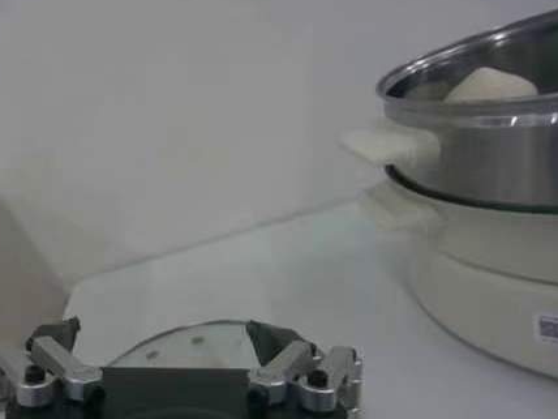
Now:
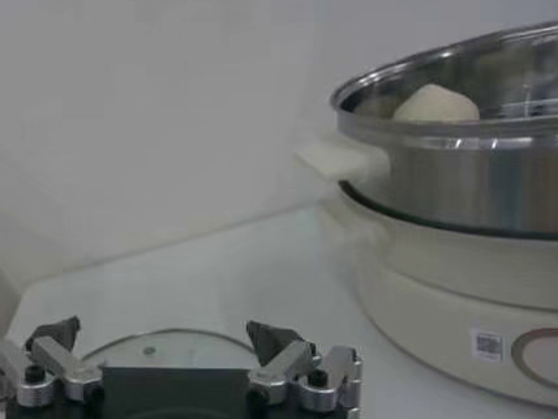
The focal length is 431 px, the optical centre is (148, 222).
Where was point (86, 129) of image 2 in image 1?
[132, 129]
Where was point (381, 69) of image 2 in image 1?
[429, 56]
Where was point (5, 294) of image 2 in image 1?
[56, 290]
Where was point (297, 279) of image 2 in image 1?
[346, 271]
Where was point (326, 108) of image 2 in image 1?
[372, 100]
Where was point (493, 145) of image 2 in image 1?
[552, 120]
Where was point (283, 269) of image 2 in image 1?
[330, 261]
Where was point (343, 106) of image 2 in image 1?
[390, 93]
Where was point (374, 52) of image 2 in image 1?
[422, 40]
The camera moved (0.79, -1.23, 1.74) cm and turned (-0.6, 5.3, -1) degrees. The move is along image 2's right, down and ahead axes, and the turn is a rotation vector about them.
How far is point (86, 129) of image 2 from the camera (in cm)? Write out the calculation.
Match in image 1: (132, 129)
Lens distortion: small
Corrected for the turn = (132, 129) rotated by (0.6, -5.3, 1) degrees = (93, 123)
Disparity in x = 93 − 86 = 7 px, too small to triangulate
Depth ≈ 63.7 cm
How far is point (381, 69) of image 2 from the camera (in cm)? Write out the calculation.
Match in image 1: (429, 56)
Lens distortion: small
Corrected for the turn = (429, 56) rotated by (0.6, -5.3, 1) degrees = (379, 64)
Disparity in y = 64 − 69 = -5 px, too small to triangulate
Depth ≈ 42.9 cm
